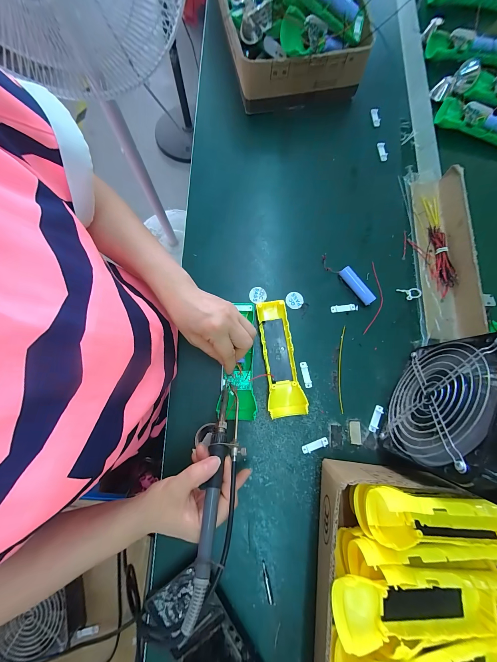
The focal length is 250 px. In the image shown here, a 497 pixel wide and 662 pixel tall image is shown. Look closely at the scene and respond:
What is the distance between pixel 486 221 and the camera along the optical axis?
775 mm

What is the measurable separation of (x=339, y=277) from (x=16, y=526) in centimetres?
43.7

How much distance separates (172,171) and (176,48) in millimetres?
486

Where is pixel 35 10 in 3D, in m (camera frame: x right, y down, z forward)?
(-0.361, -0.546, 0.421)

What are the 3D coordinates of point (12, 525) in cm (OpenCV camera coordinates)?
(-16.1, 13.3, 16.9)

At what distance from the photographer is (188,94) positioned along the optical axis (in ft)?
4.520

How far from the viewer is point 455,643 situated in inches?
9.06

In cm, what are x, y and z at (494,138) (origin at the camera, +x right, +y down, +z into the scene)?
(46.1, -36.1, 46.2)

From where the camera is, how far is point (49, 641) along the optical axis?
15.84 inches

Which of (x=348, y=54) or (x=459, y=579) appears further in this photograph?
(x=348, y=54)

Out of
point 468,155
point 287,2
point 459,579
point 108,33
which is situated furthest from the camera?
point 468,155

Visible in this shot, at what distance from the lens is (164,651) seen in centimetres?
30.3

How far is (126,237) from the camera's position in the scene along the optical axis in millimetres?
293

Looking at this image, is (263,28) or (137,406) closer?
(137,406)

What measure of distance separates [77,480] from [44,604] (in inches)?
17.73

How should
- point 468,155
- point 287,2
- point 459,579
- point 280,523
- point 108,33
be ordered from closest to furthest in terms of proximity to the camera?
point 459,579 < point 280,523 < point 287,2 < point 108,33 < point 468,155

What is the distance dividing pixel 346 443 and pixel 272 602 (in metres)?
0.207

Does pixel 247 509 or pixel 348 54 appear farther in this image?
pixel 348 54

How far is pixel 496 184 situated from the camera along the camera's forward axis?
0.717 metres

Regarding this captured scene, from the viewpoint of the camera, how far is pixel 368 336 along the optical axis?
0.374m

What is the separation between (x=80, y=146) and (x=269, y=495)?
1.450ft

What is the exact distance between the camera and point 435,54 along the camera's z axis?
1.676 ft

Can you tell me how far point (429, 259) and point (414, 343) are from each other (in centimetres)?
14.5
